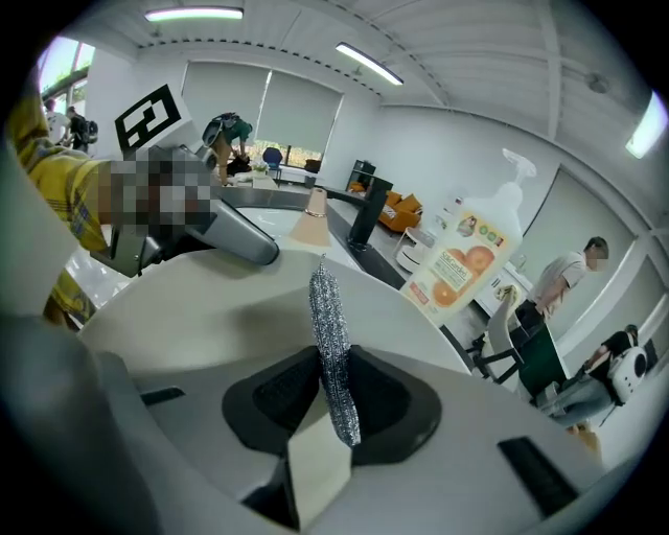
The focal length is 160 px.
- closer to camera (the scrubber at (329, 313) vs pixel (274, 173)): the scrubber at (329, 313)
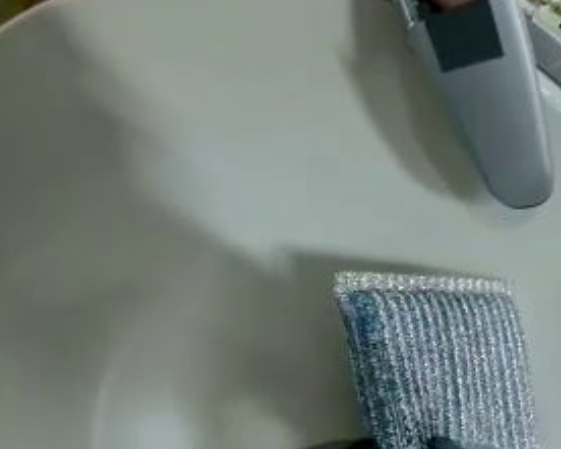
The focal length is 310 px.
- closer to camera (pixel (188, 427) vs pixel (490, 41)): pixel (490, 41)
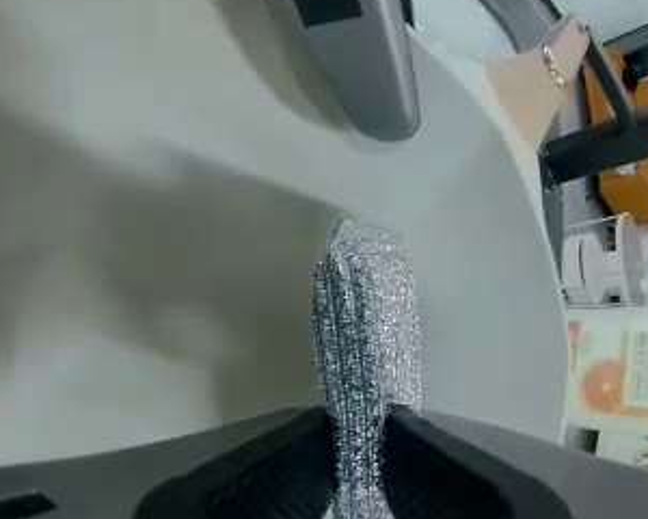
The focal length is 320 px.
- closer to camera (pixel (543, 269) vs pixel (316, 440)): pixel (316, 440)
